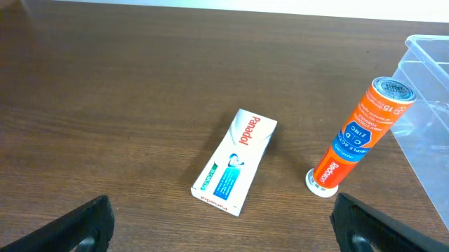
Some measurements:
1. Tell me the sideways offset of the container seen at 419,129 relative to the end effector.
Right 8.9 in
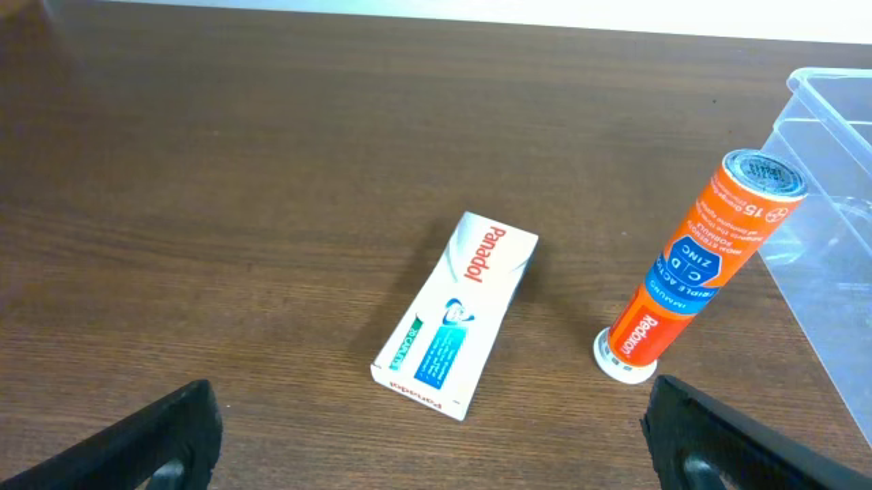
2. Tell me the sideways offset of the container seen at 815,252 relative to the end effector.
Right 8.9 in
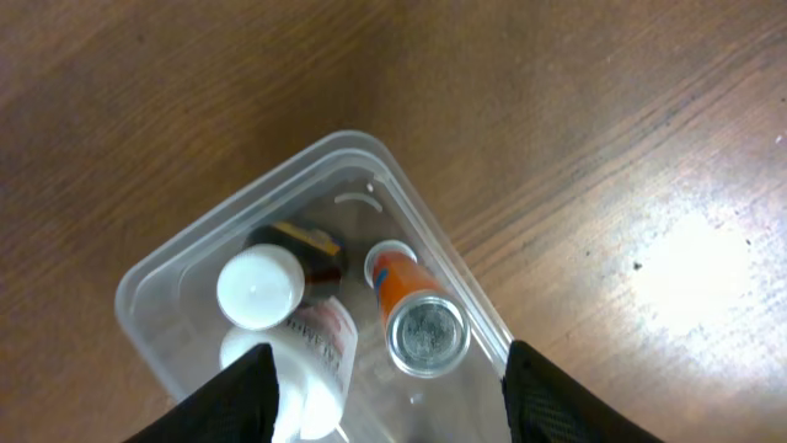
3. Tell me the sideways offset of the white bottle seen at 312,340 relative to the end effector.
Left 1.4 in
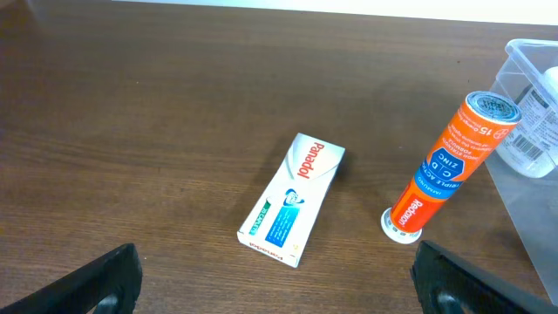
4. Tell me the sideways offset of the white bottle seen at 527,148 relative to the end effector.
Right 9.0 in
